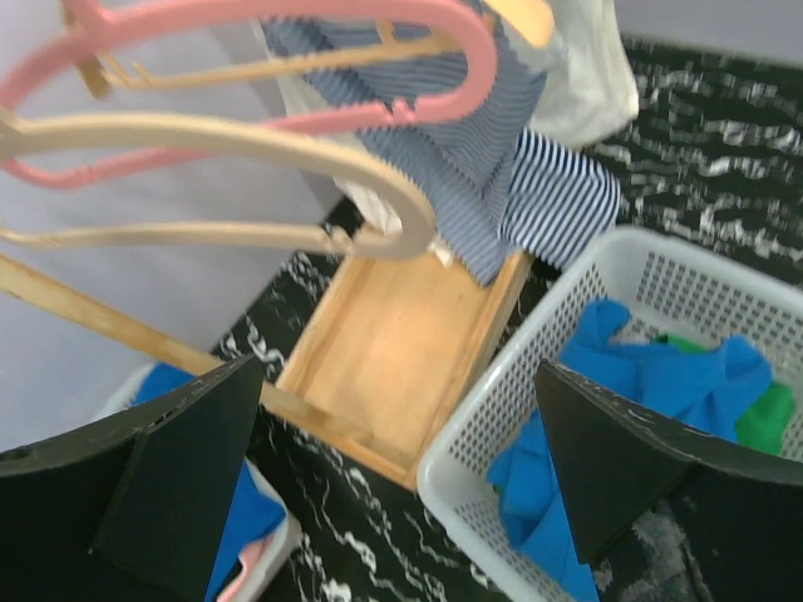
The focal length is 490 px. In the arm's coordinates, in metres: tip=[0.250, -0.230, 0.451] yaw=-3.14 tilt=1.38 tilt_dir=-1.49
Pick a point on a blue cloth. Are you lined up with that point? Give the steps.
Blue cloth: pixel (255, 514)
Spot straight below the gripper: (533, 497)
Gap right in the picture ≈ -0.281 m
Gap up in the picture ≈ -0.006 m
Picture right, in the arm's axes = (cos(yaw), sin(yaw)) = (cos(-3.14), sin(-3.14)) = (-1.000, -0.002)
Picture up, in the arm's axes = (-sin(yaw), cos(yaw)) = (0.002, -1.000)
Move = gap right × picture right + gap up × picture up = -0.281 × (-1.000, -0.002) + (-0.006) × (0.002, -1.000) = (0.281, 0.007) m
Target = tip + move = (0.250, -0.230) + (0.281, 0.007) = (0.531, -0.223) m
Distance to move = √(0.281² + 0.007²) = 0.281 m
Lined up (within 0.02 m)? 0.281 ≥ 0.02, so no
